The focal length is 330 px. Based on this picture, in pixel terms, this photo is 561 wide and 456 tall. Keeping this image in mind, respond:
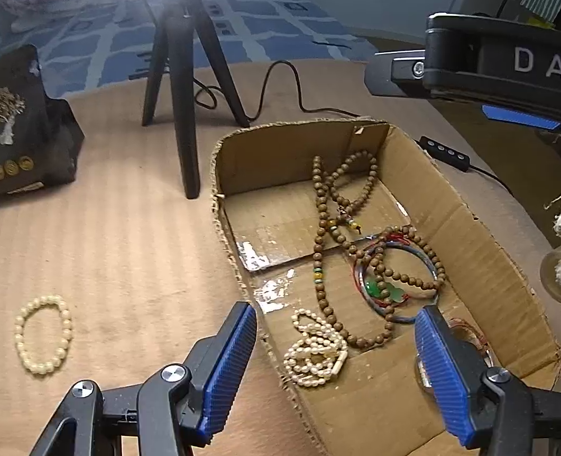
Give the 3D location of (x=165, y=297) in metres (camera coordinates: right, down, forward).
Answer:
(-0.084, 0.049, 0.223)

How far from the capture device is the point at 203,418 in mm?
70

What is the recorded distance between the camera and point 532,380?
0.520 ft

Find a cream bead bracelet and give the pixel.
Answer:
(44, 343)

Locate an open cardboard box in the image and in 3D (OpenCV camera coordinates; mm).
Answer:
(480, 230), at (150, 2, 214)

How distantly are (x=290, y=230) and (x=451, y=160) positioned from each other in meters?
0.233

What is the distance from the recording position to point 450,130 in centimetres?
41.7

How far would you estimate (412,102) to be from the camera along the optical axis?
1.465ft

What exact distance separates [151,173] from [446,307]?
290 mm

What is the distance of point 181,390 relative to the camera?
7.5 cm

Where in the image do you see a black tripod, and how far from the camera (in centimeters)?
(183, 66), 23.3 centimeters

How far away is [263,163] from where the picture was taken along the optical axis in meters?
0.268

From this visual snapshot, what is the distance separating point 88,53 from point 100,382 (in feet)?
1.937

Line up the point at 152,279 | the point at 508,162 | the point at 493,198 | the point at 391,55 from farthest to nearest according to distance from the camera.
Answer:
the point at 508,162 → the point at 493,198 → the point at 152,279 → the point at 391,55

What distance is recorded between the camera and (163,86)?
39.3 cm

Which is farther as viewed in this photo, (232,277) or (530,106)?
(232,277)

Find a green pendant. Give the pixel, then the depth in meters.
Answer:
(374, 289), 0.234 meters

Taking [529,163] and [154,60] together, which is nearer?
[154,60]

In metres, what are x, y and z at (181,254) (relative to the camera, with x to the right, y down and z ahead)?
(-0.078, 0.020, 0.247)

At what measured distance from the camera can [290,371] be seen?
19.1 centimetres

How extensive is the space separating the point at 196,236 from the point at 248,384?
0.405ft
